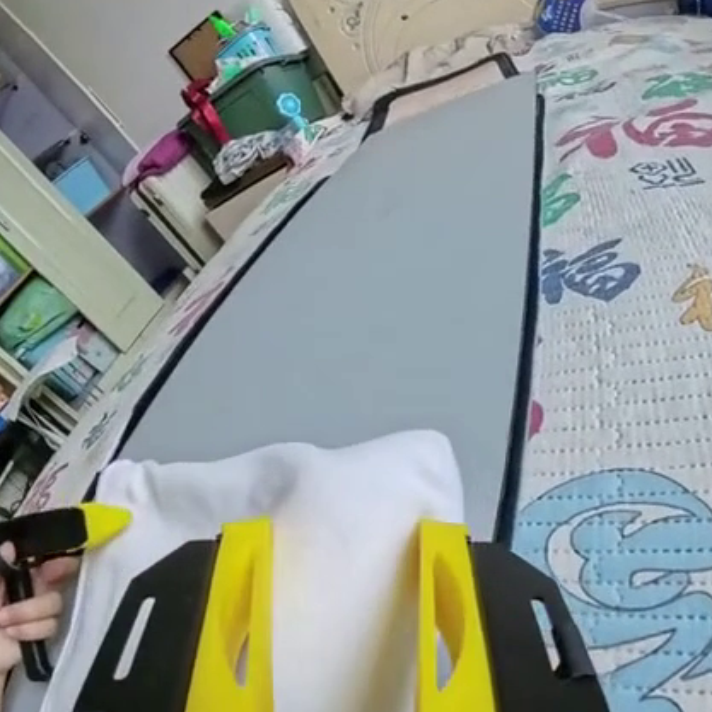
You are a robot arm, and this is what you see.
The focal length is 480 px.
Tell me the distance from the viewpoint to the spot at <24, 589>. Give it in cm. about 37.2 centimeters
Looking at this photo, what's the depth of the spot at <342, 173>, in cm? about 138.4 centimeters
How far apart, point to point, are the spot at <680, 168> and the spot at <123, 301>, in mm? about 3601 millimeters
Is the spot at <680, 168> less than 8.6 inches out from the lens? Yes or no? no
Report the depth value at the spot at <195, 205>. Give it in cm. about 298.4 centimeters
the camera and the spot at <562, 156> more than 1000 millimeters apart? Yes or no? no
